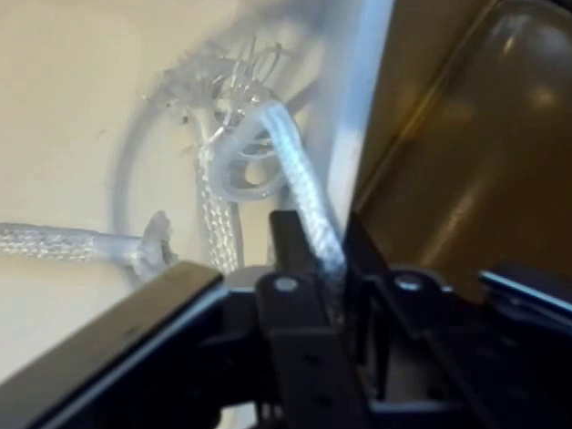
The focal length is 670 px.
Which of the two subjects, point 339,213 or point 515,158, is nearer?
point 339,213

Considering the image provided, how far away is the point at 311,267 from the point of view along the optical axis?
0.470 ft

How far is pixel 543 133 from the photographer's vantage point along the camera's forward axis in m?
0.315

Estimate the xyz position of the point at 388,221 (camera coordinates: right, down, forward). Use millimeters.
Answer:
(47, 3, 325)

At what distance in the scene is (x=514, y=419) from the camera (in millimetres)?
87

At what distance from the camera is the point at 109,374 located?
97 millimetres

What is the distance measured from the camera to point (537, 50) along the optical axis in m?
0.306

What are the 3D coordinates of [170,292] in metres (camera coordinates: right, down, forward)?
(-0.021, 0.014, 0.122)

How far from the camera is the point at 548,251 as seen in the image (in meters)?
0.330

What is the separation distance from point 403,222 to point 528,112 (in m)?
0.073

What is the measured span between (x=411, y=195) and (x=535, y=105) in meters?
0.066

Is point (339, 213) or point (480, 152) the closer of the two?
point (339, 213)

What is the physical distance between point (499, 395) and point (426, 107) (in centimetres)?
23.4

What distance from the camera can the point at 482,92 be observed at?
310mm

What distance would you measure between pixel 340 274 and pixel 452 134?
186mm

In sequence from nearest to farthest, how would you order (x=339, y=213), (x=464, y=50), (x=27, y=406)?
1. (x=27, y=406)
2. (x=339, y=213)
3. (x=464, y=50)

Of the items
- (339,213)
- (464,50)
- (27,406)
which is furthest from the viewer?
(464,50)

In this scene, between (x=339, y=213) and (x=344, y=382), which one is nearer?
(x=344, y=382)

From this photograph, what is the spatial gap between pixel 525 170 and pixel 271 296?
22.9cm

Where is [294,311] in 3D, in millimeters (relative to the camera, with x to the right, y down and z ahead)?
(1, 16, 115)

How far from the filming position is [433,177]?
1.048ft

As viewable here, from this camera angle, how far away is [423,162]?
318 mm

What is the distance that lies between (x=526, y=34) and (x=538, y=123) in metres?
0.040
